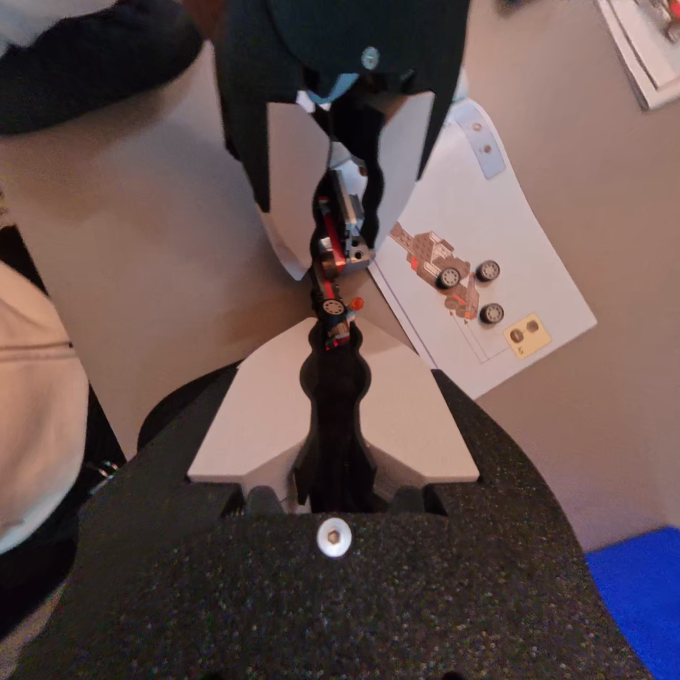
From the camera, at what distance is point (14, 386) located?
0.21m

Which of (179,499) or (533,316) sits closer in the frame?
(179,499)

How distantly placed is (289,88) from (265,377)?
99 mm

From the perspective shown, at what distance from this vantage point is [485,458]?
0.223 ft

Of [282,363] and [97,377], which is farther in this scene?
[97,377]

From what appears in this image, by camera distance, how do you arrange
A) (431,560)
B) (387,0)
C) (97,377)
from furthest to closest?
(97,377), (387,0), (431,560)

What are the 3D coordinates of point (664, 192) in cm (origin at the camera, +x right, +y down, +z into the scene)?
(24.1, -10.9, 21.2)

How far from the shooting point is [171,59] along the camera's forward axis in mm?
194

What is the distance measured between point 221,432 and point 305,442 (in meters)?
0.02

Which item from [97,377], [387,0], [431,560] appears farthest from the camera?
[97,377]

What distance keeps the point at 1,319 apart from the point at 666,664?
444mm

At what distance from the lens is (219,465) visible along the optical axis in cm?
6.5

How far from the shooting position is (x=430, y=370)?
3.76 inches

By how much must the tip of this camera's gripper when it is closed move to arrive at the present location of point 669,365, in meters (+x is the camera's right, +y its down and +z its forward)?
(0.244, 0.027, 0.066)

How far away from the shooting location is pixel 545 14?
211mm

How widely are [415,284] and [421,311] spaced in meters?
0.02

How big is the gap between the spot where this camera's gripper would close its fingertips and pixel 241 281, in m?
0.09

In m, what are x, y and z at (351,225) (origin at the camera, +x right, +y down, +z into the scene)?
(0.006, -0.063, 0.156)

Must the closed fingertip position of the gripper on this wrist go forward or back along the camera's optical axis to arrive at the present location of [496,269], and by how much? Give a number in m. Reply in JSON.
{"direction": "forward", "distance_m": 0.057}

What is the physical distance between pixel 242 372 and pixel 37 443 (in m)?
0.25

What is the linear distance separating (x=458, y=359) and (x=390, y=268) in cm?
8.1

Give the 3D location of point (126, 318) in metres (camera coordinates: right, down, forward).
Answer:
(-0.148, -0.015, 0.198)

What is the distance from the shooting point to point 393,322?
205 mm

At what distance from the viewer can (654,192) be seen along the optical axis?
0.21m

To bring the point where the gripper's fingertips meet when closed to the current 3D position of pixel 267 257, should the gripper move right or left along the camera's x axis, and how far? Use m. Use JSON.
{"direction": "left", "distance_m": 0.050}

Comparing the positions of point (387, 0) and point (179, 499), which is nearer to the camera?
point (179, 499)

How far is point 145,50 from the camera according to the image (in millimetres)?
186
